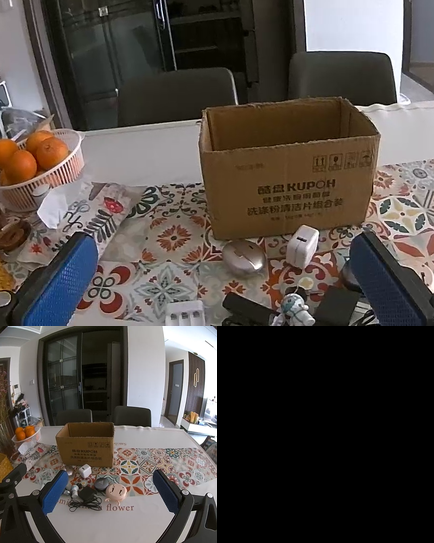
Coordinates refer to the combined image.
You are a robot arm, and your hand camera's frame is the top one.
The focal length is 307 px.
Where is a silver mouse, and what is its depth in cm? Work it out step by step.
Position in the image: (244, 257)
Edges: (222, 258), (266, 258)
Size in pixels = 266 − 222 = 44 px
Actual size ≈ 5.7 cm
Distance = focal length × actual size / size in pixels = 307 × 5.7 / 44 = 39.8 cm
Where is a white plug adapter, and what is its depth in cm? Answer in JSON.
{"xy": [302, 245], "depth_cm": 35.8}
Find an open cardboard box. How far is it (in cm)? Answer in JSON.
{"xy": [288, 168], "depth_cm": 37.2}
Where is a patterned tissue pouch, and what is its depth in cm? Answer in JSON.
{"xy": [88, 213], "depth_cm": 43.0}
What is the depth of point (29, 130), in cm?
159.6
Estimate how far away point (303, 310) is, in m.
0.295
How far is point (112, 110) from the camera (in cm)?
186.5
